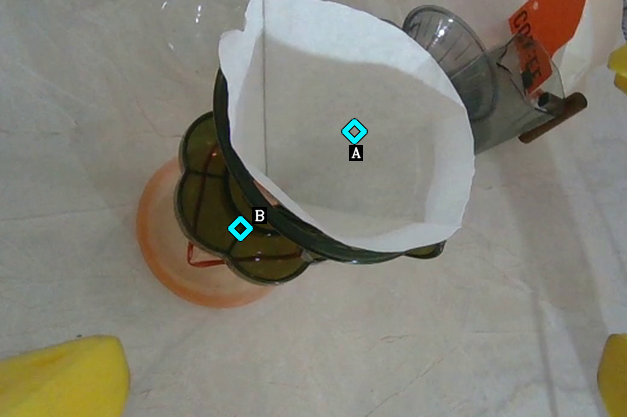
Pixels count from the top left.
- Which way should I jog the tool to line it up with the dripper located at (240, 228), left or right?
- Left, that's it.
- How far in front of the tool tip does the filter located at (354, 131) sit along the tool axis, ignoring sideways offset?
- 5.3 inches in the pointing direction.
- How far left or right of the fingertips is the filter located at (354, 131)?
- 0.1 inches left, roughly.
